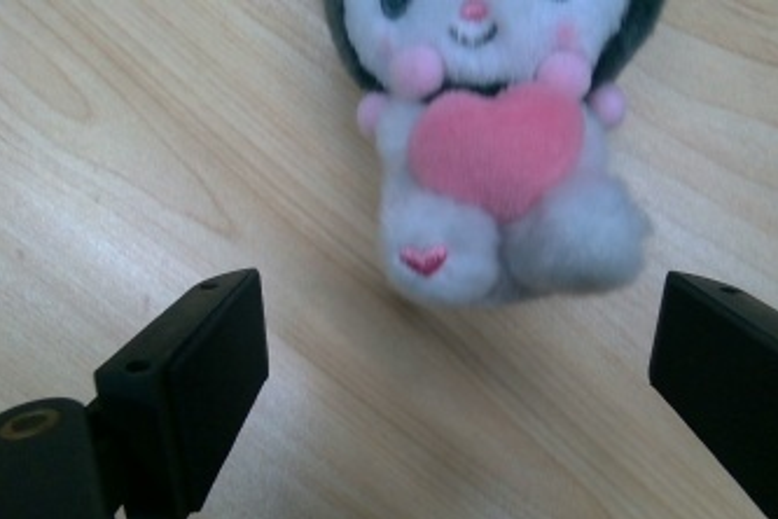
Regarding the picture, is the small plush doll down or up from the pink heart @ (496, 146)?
Answer: down
Compared with 4.4cm, is the pink heart narrower? Yes or no?
Answer: yes
In which direction, left or right, would the small plush doll need to slide to be horizontally centred in this wrist-camera image?
Answer: left
